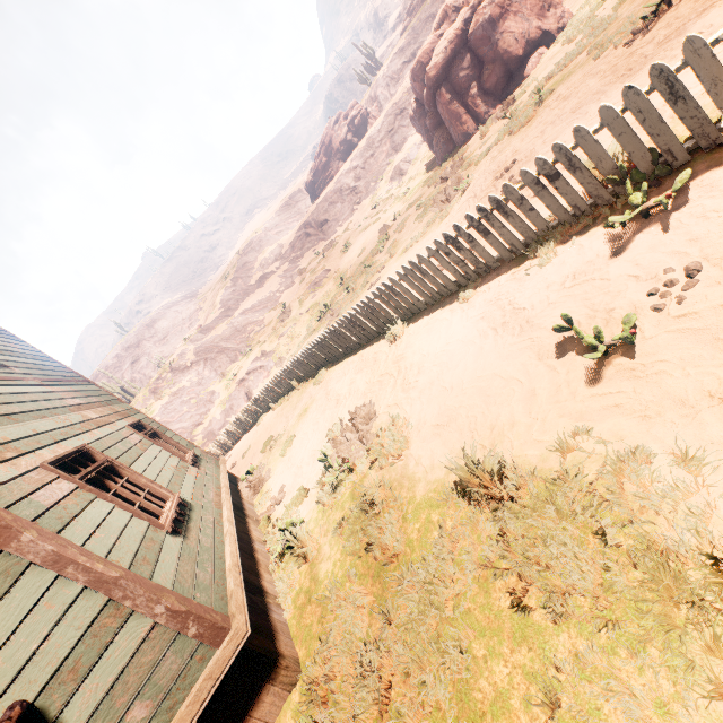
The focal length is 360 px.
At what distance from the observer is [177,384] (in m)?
32.2

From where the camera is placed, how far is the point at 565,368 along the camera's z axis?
3.34 meters

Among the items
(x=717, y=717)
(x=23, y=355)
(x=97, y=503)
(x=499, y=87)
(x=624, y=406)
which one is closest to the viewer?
(x=717, y=717)

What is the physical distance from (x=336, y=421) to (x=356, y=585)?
166 inches

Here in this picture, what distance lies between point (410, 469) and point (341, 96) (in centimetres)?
8604

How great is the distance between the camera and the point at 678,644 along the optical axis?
1.67 metres

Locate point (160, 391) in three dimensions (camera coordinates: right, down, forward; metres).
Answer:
(-18.51, 2.76, 33.38)

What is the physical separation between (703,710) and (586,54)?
482 inches

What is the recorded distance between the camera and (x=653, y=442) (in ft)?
7.63

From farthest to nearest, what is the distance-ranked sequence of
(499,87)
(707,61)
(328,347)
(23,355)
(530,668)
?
(499,87) → (328,347) → (23,355) → (707,61) → (530,668)

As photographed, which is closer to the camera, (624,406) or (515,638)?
(515,638)

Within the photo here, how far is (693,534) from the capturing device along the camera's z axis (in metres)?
1.83

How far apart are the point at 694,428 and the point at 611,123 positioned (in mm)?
3345

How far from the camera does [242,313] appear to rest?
36969 millimetres

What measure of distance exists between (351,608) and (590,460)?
2567mm

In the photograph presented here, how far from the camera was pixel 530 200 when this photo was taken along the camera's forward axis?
252 inches

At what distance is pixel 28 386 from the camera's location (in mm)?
6082

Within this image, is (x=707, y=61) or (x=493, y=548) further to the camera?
(x=707, y=61)

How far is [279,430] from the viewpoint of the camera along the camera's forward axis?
1180 cm

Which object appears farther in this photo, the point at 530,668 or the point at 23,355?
the point at 23,355

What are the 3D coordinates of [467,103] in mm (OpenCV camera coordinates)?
(5314, -12987, 18188)

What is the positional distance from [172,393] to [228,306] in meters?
16.2

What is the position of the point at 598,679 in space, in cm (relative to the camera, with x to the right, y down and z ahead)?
(120, 161, 183)
